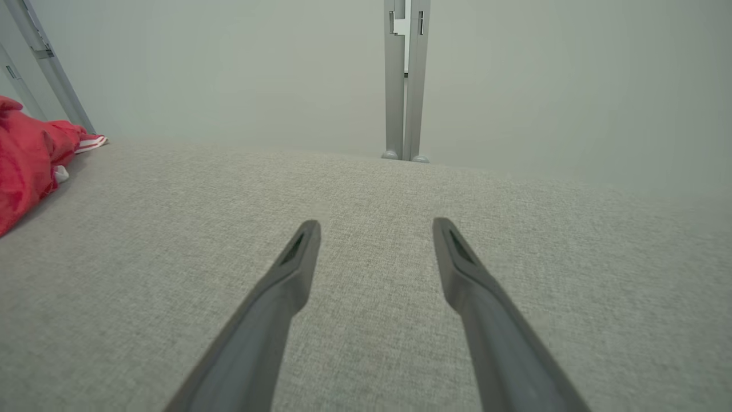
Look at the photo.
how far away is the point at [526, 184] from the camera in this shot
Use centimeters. The depth is 25 centimeters.
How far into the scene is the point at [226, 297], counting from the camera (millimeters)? I'd estimate 150 millimeters.
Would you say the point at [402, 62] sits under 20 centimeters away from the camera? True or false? False
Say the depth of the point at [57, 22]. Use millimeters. 703 millimeters from the camera.
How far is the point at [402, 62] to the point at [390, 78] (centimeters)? About 4 centimeters apart.
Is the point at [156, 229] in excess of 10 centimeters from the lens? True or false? True
